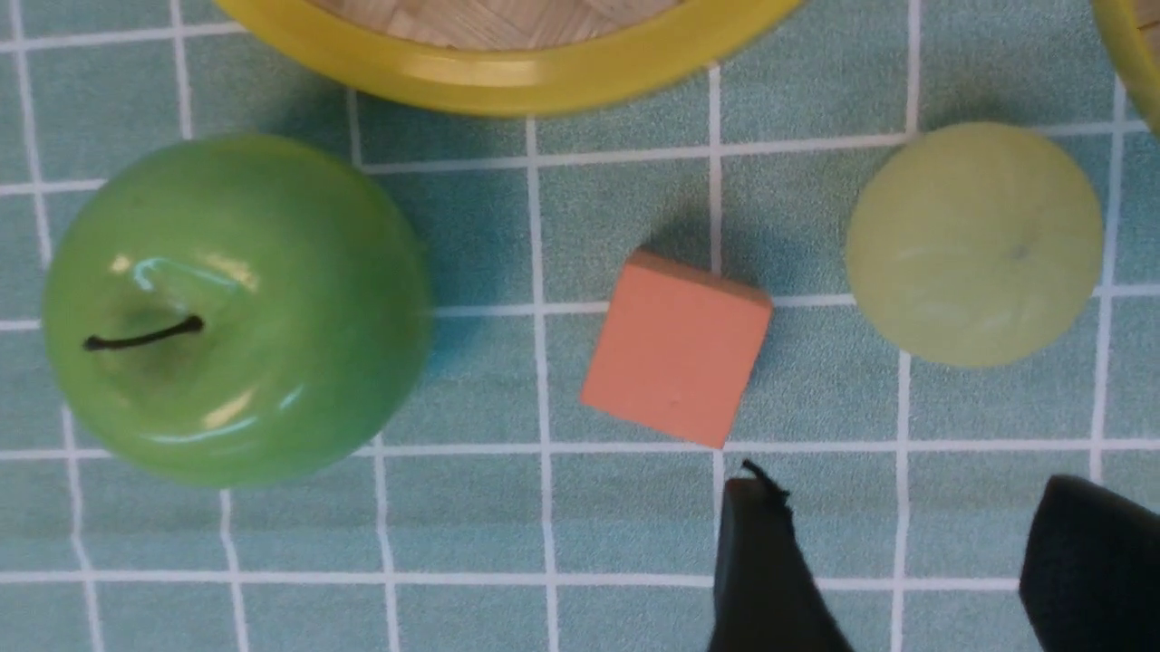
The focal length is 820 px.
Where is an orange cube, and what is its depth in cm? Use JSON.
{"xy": [675, 348], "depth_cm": 18.5}
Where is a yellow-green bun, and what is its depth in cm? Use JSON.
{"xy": [975, 244], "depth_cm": 17.5}
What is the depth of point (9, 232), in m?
0.236
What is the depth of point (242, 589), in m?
0.243
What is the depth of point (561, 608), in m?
0.234
